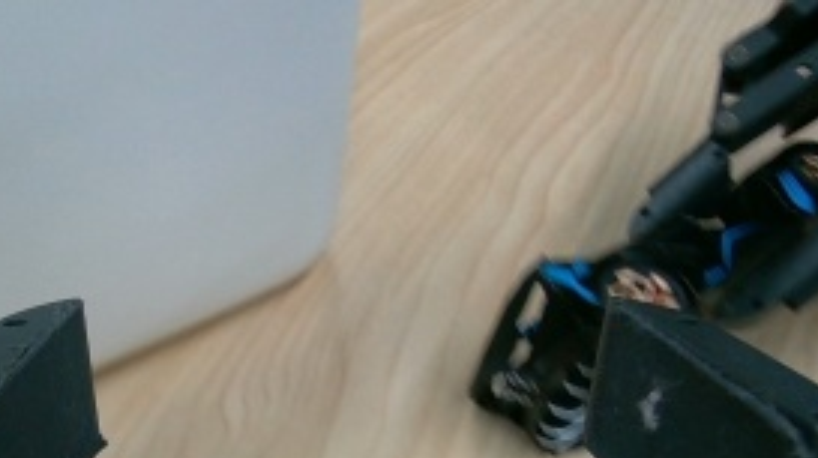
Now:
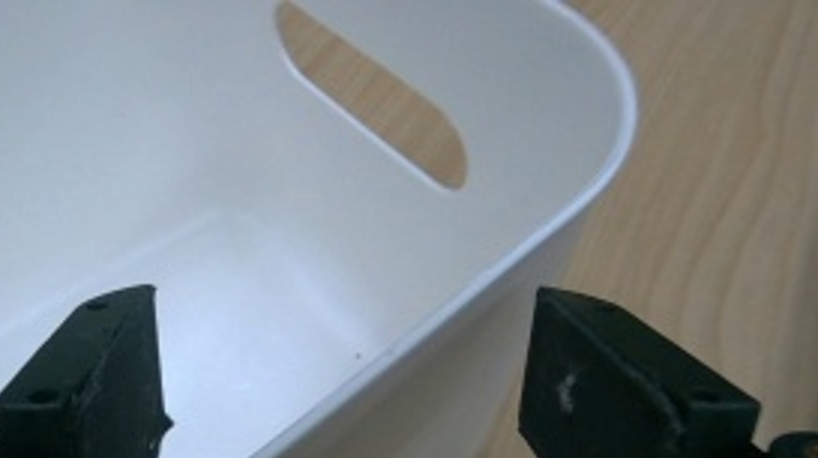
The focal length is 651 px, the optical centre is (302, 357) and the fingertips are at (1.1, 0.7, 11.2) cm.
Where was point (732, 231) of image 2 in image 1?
[573, 131]
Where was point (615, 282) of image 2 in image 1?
[469, 155]
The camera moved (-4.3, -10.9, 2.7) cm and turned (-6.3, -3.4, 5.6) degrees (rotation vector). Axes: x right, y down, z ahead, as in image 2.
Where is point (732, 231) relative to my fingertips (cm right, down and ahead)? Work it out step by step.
Match in image 1: (573, 131)
Lens distortion: small
With the camera's turn undone = (573, 131) rotated by (6.3, 3.4, -5.6) degrees = (605, 10)
Shift in y = 10 - 231 = -221 px
Pixels from centre = 10 - 357 = -347 px
Depth = (focal length · move down - pixels from centre · move ahead) / shift = (651 · (-10.9) - (-347) · 2.7) / (-221) = (-7095.9 - (-936.9)) / (-221) = -6159 / (-221) = 27.9 cm
Right of the camera ≈ 18.6 cm
Down from the camera ≈ -5.5 cm
Offset = (right, down, depth) - fingertips = (18.6, -5.5, 27.9) - (1.1, 0.7, 11.2) = (17.5, -6.2, 16.7) cm
Would closing now pinch that exact spot? no
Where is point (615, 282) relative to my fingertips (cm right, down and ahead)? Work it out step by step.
Match in image 1: (469, 155)
Lens distortion: small
With the camera's turn undone = (469, 155) rotated by (6.3, 3.4, -5.6) degrees = (494, 51)
Shift in y = 51 - 282 = -231 px
Pixels from centre = 51 - 357 = -306 px
Depth = (focal length · move down - pixels from centre · move ahead) / shift = (651 · (-10.9) - (-306) · 2.7) / (-231) = (-7095.9 - (-826.2)) / (-231) = -6269.7 / (-231) = 27.1 cm
Right of the camera = (x - centre x) · depth / focal length = (615 - 302) · 27.1 / 651 = 13.0 cm
Down from the camera = (y - centre y) · depth / focal length = (282 - 357) · 27.1 / 651 = -3.1 cm
Offset = (right, down, depth) - fingertips = (13.0, -3.1, 27.1) - (1.1, 0.7, 11.2) = (11.9, -3.8, 15.9) cm
Would closing now pinch that exact spot? no
